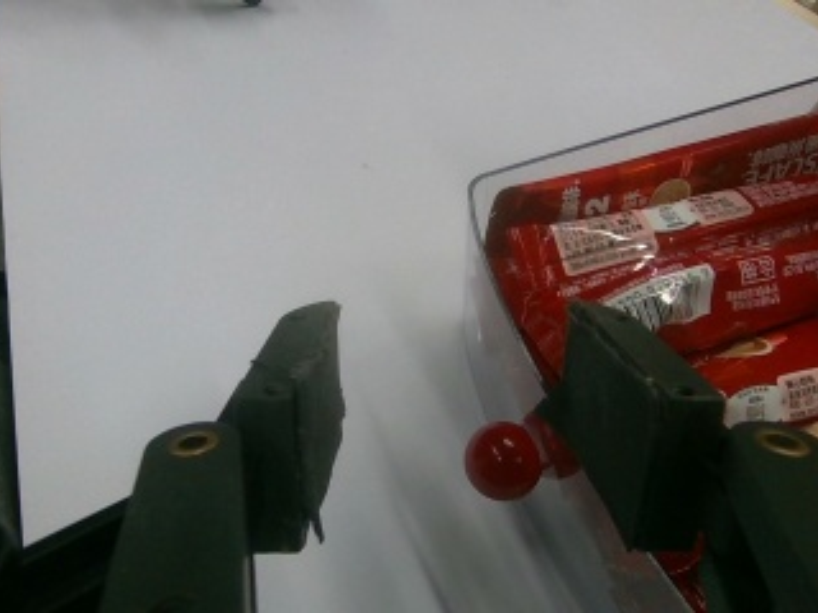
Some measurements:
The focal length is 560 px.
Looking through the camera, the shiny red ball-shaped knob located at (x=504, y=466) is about 119 millimeters away.
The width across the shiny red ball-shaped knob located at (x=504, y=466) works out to 16 millimeters.
